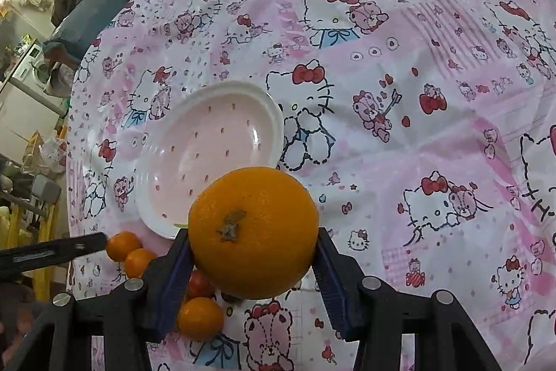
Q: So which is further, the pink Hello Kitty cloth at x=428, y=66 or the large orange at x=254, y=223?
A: the pink Hello Kitty cloth
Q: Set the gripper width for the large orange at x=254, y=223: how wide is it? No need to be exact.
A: 53mm
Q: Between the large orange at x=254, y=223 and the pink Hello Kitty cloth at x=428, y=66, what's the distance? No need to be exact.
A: 237mm
